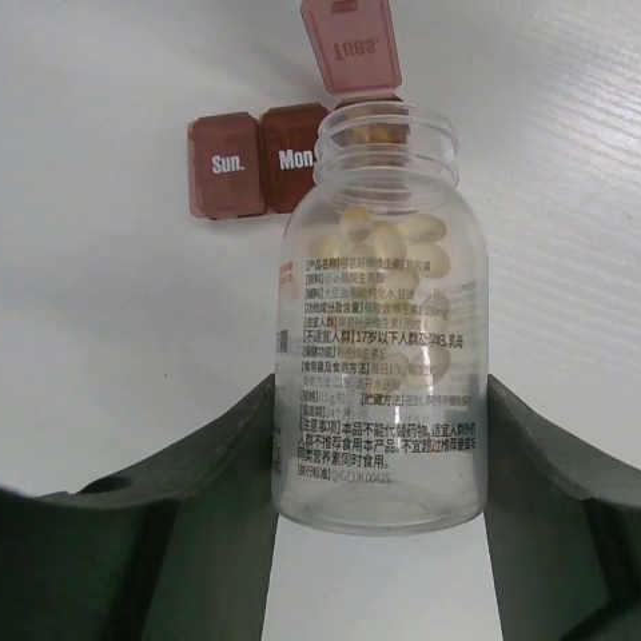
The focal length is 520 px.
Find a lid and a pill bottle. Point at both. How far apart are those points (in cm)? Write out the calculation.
Lid: at (353, 39), depth: about 16.9 cm
Pill bottle: at (382, 367), depth: about 10.4 cm
Difference in the image plane: about 10.2 cm
Depth difference = 16.9 - 10.4 = 6.5 cm
Straight-line distance = sqrt(difference in the image plane^2 + depth difference^2) = sqrt(10.2^2 + 6.5^2) = 12.1 cm
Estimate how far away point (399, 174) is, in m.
0.117
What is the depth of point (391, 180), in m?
0.116
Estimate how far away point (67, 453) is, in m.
0.261
